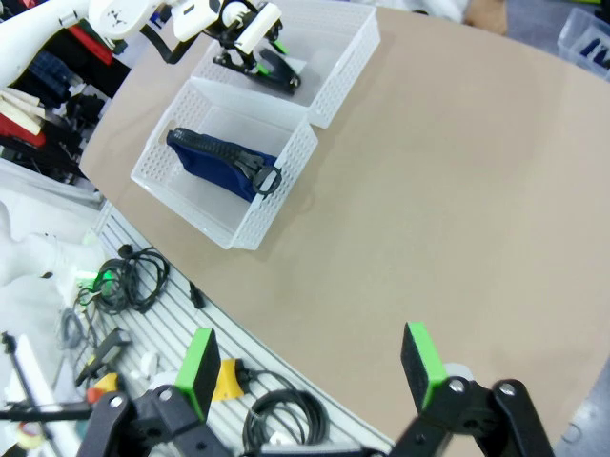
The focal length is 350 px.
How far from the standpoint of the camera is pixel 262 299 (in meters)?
0.49

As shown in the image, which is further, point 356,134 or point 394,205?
point 356,134

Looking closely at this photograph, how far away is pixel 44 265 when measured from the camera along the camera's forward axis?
0.69 meters

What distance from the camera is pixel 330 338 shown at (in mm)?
438

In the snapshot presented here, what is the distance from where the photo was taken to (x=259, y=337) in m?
0.48

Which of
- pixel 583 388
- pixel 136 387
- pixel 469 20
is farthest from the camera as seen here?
pixel 136 387

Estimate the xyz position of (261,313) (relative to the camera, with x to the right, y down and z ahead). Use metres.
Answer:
(-0.063, 0.112, 0.487)

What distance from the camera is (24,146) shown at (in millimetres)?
1541

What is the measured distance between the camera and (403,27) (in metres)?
0.50

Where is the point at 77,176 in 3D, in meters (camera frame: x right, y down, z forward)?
(-1.811, -0.470, 2.320)

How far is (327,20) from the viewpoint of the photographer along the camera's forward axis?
530mm

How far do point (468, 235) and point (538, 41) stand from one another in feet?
5.20

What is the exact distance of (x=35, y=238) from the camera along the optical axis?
687 millimetres

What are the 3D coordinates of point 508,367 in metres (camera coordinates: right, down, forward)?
(0.239, 0.155, 0.339)

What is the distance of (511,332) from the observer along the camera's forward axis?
0.35 m

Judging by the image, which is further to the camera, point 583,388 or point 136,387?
point 136,387

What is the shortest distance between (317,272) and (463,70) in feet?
1.22

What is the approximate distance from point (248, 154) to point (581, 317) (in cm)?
48.2

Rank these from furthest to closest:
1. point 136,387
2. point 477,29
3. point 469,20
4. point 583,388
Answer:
point 136,387
point 469,20
point 477,29
point 583,388

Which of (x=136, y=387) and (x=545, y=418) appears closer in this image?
(x=545, y=418)

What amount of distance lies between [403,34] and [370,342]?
48.5 cm

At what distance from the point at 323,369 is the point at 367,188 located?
0.817 feet

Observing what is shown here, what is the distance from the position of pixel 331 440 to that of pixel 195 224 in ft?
1.39
